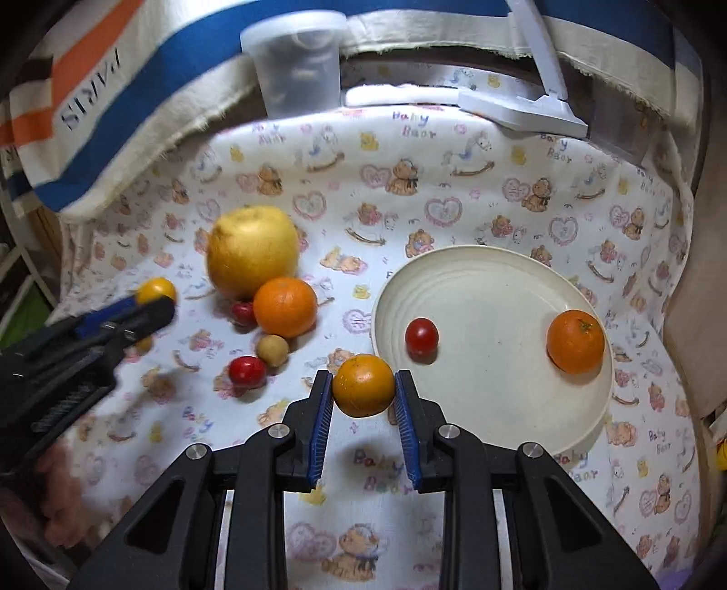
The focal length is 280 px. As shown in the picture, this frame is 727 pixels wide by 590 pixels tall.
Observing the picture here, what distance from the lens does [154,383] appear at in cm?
18.7

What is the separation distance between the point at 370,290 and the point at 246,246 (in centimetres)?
11.5

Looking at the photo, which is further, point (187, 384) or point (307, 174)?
point (307, 174)

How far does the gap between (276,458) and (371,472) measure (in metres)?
0.096

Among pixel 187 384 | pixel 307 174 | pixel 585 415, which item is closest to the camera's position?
pixel 585 415

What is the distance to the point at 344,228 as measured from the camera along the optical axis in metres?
0.278

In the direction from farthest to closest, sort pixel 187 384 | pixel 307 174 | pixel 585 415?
pixel 307 174, pixel 187 384, pixel 585 415

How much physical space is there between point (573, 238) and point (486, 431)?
21.8 cm

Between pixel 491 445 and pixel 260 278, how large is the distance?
0.197 m

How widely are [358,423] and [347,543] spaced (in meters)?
0.078

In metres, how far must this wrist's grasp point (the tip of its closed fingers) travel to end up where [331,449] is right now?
0.061

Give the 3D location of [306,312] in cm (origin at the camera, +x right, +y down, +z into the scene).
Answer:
(-4.1, 0.5, 19.9)

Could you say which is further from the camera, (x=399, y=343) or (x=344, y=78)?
(x=344, y=78)

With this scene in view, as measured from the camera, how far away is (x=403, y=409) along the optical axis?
9.5cm

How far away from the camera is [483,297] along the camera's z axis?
22.8 centimetres

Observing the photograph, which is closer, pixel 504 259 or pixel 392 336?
pixel 392 336

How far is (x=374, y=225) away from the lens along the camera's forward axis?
27.1cm

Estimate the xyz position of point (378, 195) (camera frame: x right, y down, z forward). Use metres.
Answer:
(0.014, -0.104, 0.248)

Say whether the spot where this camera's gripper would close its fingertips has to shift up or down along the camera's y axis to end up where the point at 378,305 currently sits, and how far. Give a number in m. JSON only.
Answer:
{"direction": "up", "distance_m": 0.037}

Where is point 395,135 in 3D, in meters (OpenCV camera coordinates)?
(0.026, -0.144, 0.202)

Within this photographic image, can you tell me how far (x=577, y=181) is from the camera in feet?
0.616

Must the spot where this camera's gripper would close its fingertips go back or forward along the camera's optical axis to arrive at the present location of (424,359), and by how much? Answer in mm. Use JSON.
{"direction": "forward", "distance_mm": 63}

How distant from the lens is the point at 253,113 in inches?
9.48

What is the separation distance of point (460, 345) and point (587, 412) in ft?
0.366

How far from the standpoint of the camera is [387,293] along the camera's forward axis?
213 millimetres

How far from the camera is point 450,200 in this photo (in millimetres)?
238

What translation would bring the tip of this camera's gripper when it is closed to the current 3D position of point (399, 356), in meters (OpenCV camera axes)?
(0.024, -0.001, 0.061)
